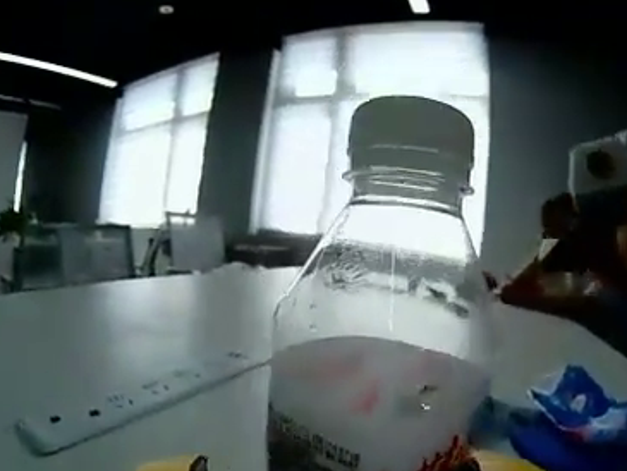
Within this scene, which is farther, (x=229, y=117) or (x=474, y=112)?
(x=229, y=117)

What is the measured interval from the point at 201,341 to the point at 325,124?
8.164 feet

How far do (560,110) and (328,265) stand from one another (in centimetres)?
259.3

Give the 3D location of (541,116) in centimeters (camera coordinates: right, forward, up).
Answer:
(146.7, 197.8, 86.1)

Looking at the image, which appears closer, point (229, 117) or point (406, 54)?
point (406, 54)

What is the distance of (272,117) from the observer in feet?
9.566

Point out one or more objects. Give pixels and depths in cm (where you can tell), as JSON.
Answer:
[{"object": "white power strip", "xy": [136, 399], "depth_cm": 25.4}, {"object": "clear plastic water bottle", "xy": [377, 397]}, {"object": "crumpled blue wrapper", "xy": [588, 428], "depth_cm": 17.8}]

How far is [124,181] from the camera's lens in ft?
12.200

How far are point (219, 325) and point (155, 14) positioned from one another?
11.602ft

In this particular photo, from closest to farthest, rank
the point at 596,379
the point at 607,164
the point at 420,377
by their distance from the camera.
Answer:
1. the point at 420,377
2. the point at 607,164
3. the point at 596,379

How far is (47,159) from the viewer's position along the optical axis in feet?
14.651

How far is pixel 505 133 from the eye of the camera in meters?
2.089

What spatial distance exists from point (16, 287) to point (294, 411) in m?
2.249

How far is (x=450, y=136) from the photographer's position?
85mm

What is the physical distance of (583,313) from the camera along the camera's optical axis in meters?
0.928

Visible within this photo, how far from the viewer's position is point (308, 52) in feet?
9.195

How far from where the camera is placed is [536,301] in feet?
3.462

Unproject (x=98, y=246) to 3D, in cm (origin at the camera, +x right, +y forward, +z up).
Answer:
(-113.4, 169.7, -1.1)
